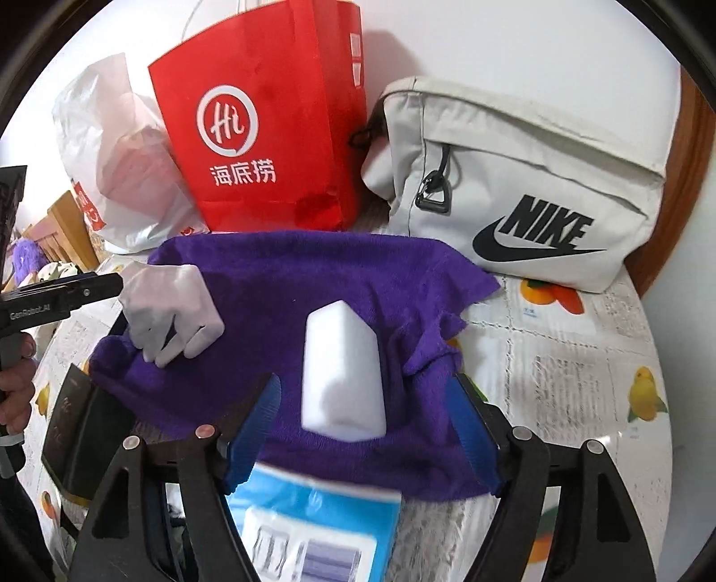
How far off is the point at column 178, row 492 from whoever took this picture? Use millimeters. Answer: 142 millimeters
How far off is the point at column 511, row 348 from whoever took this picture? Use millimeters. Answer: 214 millimeters
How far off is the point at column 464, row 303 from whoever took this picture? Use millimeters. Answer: 236 millimeters
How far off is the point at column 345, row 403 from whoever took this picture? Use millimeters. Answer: 139 millimeters
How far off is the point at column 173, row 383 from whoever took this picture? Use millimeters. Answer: 198 millimeters
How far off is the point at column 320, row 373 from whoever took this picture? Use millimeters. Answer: 149 millimeters
